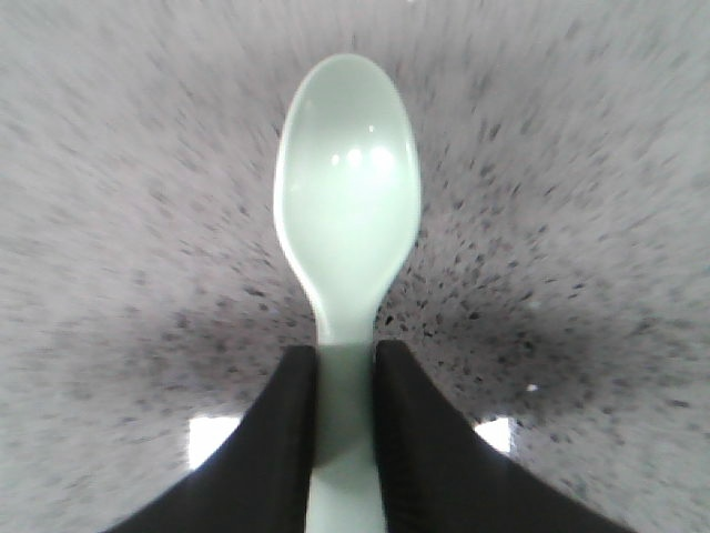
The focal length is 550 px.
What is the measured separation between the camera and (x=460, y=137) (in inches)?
6.66

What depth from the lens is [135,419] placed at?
17.0 cm

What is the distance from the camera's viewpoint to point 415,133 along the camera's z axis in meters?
0.17

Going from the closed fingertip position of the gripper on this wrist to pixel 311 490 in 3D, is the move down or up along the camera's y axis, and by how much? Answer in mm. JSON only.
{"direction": "down", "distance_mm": 22}

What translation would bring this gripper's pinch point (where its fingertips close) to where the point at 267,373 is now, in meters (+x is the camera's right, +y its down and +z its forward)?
(-0.023, 0.010, 0.048)

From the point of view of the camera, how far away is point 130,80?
6.89 inches

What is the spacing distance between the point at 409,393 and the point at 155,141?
0.12 metres

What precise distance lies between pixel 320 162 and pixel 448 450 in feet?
0.26

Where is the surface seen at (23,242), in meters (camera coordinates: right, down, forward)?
(-0.100, 0.000, 0.174)

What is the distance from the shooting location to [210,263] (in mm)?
171

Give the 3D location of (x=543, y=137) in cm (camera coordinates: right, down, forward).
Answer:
(6.1, -3.2, 16.8)

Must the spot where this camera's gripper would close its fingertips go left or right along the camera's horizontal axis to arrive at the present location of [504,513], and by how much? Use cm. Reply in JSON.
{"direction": "right", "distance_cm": 1.8}

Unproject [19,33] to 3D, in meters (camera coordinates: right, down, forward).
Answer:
(-0.104, -0.067, 0.177)

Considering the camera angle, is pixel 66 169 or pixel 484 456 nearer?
pixel 484 456

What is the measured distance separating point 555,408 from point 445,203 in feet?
0.23

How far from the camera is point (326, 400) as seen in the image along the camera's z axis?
115mm

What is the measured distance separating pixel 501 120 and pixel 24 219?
0.499ft

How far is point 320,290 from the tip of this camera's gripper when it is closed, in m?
0.02

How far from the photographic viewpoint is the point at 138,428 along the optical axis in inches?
6.68

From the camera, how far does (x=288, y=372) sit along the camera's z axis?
0.332 ft

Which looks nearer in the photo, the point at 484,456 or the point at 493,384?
the point at 484,456

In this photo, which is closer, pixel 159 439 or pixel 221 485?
pixel 221 485

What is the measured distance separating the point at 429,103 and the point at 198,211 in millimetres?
79

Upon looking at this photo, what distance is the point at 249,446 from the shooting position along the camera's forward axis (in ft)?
0.26

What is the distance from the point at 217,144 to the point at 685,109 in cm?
14.2
